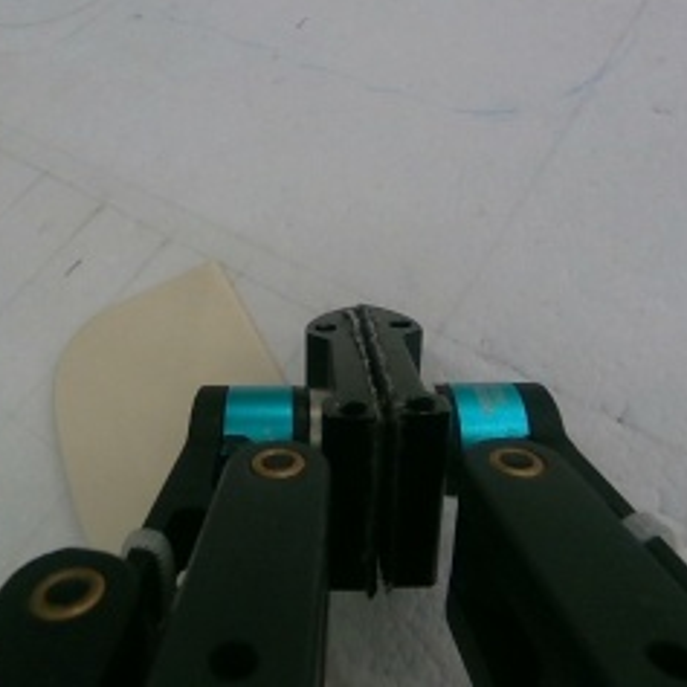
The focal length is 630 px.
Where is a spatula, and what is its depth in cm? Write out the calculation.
Position in the image: (152, 389)
Edge pixels: (64, 471), (238, 297)
Size in pixels = √((238 − 64)² + (471 − 297)²) = 246 px
Physical size ≈ 4.4 cm
Depth = focal length × physical size / size in pixels = 630 × 4.4 / 246 = 11.3 cm
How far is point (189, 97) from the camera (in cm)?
15.0
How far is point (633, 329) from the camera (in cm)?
10.7
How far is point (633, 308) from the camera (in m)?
0.109
